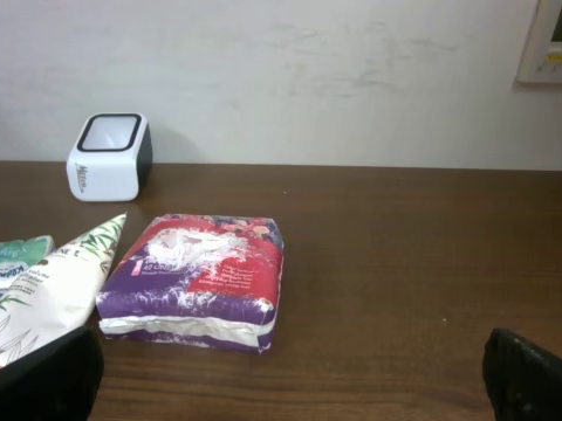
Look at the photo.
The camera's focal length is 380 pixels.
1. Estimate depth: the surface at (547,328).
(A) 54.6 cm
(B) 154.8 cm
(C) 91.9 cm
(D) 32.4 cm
D
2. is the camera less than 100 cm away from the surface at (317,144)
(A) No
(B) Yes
B
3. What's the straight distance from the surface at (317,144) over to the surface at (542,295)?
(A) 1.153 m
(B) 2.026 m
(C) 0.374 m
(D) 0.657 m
C
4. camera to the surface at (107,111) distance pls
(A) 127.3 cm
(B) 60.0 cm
B
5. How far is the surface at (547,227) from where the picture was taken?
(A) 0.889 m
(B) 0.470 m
B
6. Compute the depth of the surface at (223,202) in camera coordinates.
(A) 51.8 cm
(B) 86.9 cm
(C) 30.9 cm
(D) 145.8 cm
A
